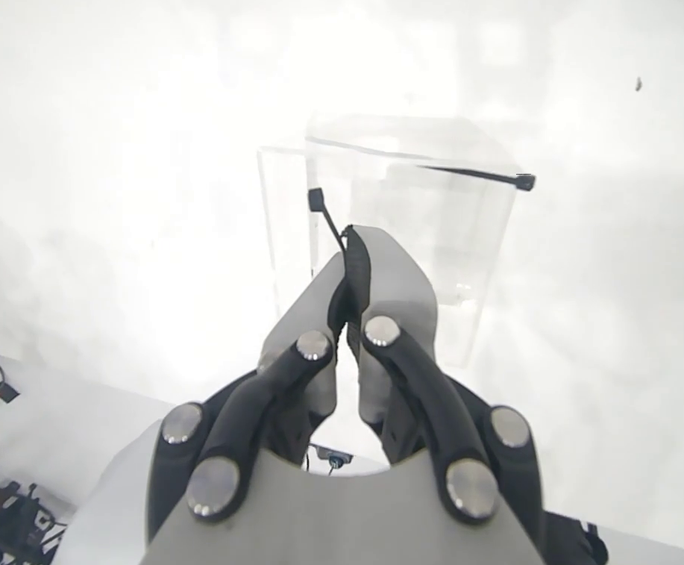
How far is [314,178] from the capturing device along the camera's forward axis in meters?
0.168

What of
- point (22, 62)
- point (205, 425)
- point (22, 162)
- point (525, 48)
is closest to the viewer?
point (205, 425)

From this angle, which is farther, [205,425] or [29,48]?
[29,48]

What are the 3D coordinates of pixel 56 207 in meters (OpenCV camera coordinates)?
(-0.190, -0.052, 0.241)

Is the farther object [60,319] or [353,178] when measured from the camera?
[60,319]

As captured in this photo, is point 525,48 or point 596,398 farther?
point 596,398

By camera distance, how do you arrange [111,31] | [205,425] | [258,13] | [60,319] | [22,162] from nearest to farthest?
[205,425], [258,13], [111,31], [22,162], [60,319]

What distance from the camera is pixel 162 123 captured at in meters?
0.178

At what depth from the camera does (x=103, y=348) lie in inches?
13.17

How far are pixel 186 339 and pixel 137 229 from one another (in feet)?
0.320

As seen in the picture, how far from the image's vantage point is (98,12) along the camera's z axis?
0.152 metres

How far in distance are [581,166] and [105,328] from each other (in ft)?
1.202

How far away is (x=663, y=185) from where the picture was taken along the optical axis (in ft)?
0.396

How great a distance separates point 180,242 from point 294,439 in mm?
181

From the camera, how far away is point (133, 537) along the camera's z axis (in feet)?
1.401

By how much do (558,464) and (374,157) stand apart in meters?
0.243

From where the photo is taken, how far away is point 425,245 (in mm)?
170

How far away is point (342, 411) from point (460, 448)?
22.0cm

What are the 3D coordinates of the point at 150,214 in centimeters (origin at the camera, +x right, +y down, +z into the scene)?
(-12.0, -4.5, 22.1)

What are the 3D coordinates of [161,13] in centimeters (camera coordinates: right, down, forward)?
(-7.9, -11.9, 14.4)

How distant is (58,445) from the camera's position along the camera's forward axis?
7.579ft

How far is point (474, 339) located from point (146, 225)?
0.721ft

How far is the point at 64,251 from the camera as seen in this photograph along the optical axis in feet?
0.880
